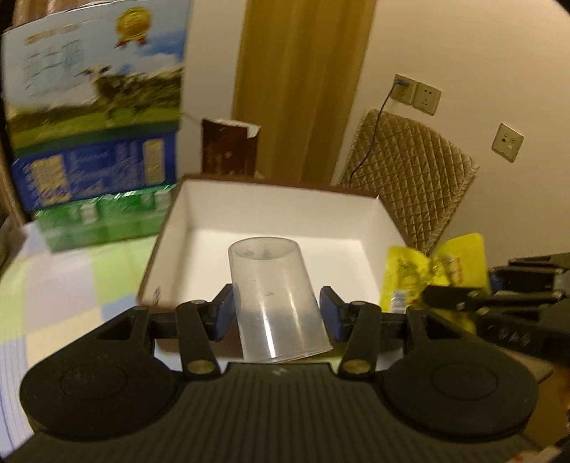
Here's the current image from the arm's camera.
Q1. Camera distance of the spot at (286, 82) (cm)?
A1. 63.8 centimeters

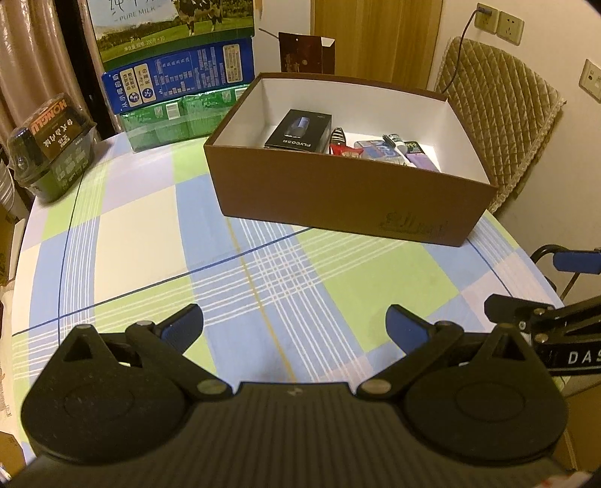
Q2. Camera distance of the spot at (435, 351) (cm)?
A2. 7.3 centimeters

